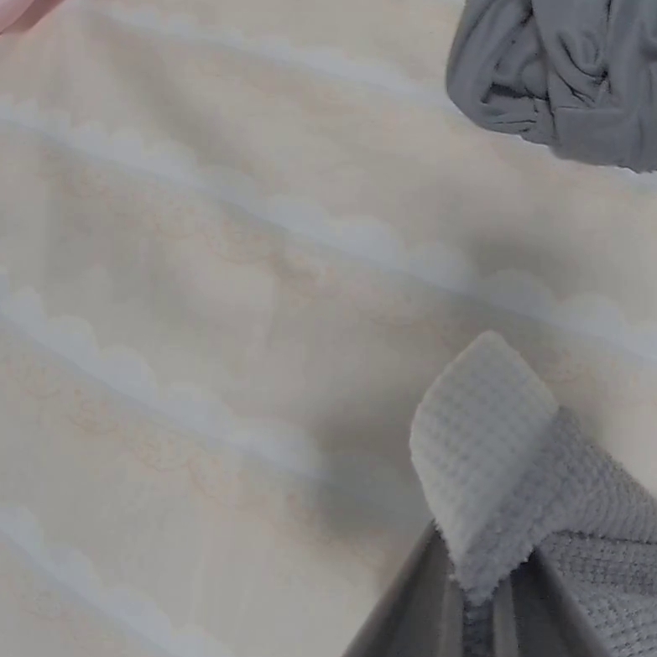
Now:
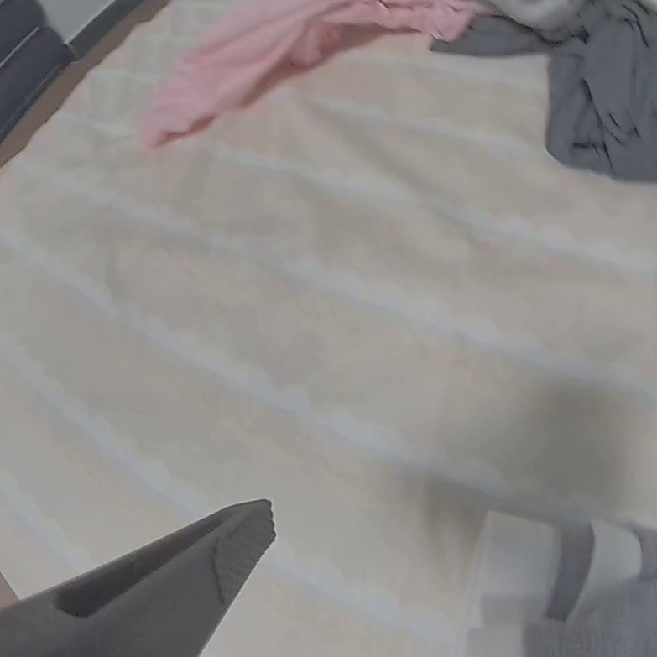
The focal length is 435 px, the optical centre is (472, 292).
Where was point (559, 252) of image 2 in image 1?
[442, 297]
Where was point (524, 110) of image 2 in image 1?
[419, 26]
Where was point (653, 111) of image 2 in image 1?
[640, 43]
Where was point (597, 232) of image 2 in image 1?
[519, 256]
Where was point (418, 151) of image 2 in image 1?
[227, 90]
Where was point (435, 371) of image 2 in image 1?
[208, 522]
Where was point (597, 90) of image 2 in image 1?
out of view
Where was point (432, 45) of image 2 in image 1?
out of view
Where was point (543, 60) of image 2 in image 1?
out of view
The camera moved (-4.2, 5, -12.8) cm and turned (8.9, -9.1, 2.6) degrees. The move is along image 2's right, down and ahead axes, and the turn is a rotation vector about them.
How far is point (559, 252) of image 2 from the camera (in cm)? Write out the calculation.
Match in image 1: (442, 297)
Lens distortion: small
Corrected for the turn = (442, 297) rotated by (-8.9, 9.1, -2.6) degrees = (513, 365)
Parallax in y = 365 - 252 = 113 px
Pixels from centre = 365 - 292 = 73 px
Depth = (focal length · move down - pixels from centre · move ahead) / parallax = (435 · 5 - 73 · (-12.8)) / 113 = (2175 - (-934.4)) / 113 = 3109.4 / 113 = 27.5 cm
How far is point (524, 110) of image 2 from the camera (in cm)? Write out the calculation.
Match in image 1: (419, 26)
Lens distortion: too large to triangulate
Estimated depth ≈ 34.2 cm
